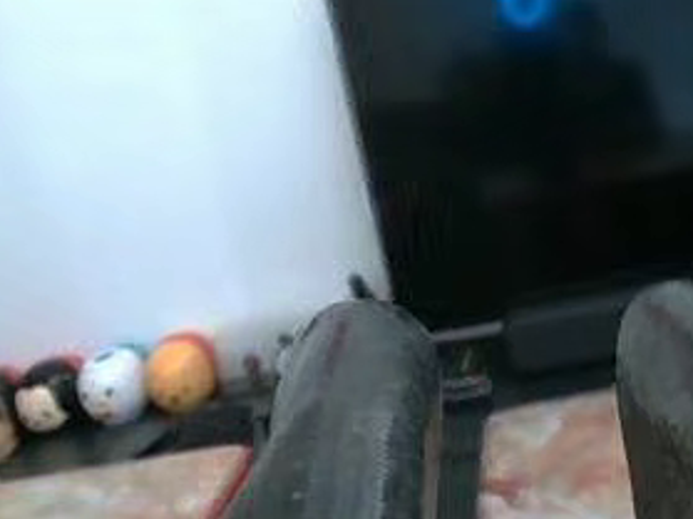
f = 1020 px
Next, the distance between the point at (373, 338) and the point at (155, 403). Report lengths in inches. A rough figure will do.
Somewhere around 61in.
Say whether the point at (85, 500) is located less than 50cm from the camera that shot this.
No.
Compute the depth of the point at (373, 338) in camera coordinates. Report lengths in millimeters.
Around 90mm.
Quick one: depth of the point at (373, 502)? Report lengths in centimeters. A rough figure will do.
About 7cm from the camera.
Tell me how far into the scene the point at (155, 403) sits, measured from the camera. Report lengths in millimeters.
Roughly 1605mm.
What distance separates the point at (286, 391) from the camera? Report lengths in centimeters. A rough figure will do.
Approximately 9cm.
